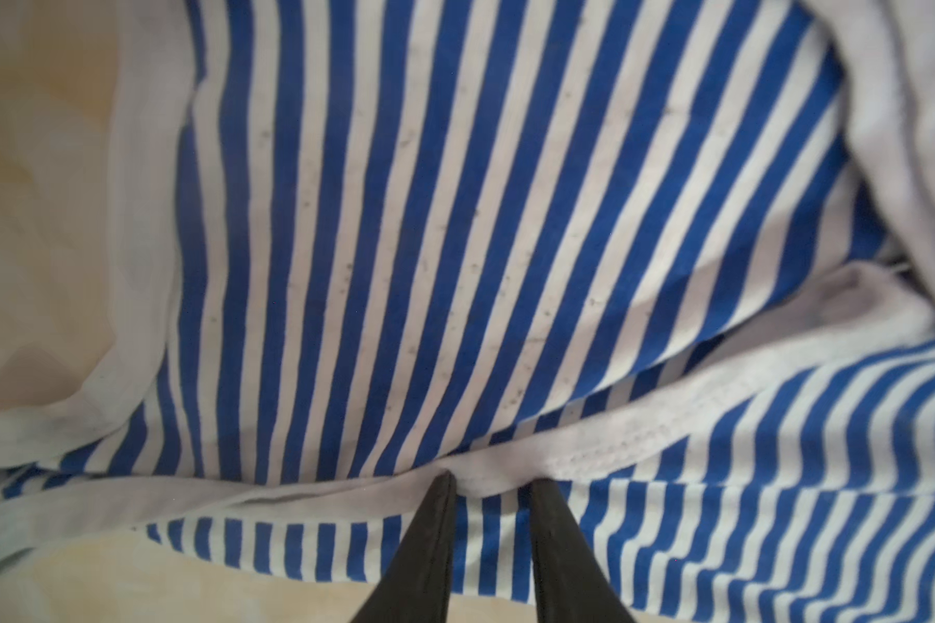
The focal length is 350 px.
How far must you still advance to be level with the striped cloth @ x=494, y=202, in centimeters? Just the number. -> 1.5
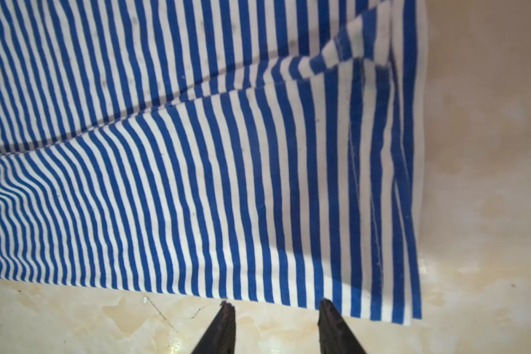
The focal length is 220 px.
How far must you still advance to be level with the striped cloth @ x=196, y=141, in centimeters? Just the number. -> 5.8
